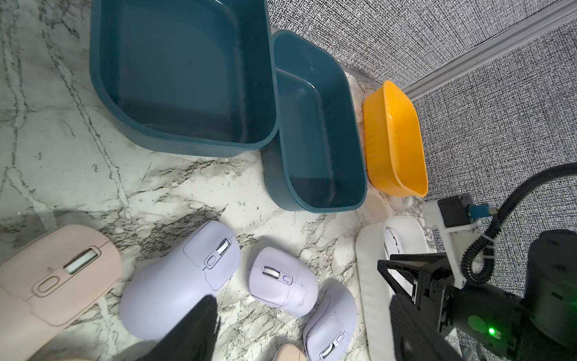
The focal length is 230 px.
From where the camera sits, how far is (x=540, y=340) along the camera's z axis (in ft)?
0.551

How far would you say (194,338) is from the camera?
78 mm

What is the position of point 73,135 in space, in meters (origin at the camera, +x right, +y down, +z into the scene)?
(-0.183, -0.036, 0.202)

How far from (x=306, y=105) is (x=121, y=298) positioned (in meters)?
0.336

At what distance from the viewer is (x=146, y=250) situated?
0.707 feet

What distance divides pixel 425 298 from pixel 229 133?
0.910 ft

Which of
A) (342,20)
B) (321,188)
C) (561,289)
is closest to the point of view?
(561,289)

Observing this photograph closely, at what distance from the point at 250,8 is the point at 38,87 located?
0.236 meters

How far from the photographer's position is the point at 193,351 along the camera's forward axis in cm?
7.8

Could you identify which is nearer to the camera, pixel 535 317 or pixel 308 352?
pixel 535 317

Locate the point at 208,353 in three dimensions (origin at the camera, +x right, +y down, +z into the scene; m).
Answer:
(-0.030, 0.062, 0.088)

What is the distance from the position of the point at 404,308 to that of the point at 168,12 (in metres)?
0.351

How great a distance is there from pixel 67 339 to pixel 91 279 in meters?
0.048

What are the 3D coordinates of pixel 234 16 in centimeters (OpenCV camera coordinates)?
(-7.4, -21.6, 31.8)

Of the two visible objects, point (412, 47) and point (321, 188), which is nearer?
point (321, 188)

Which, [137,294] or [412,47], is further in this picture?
[412,47]

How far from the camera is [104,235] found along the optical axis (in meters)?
0.187

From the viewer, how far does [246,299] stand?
0.261m

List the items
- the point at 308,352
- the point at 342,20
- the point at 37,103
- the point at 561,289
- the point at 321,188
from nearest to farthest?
the point at 561,289 → the point at 37,103 → the point at 308,352 → the point at 321,188 → the point at 342,20

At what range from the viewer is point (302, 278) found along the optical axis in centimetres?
27.1

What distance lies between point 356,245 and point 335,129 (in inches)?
7.56

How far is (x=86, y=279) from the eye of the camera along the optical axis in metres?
0.168

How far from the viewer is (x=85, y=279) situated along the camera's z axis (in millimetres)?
168
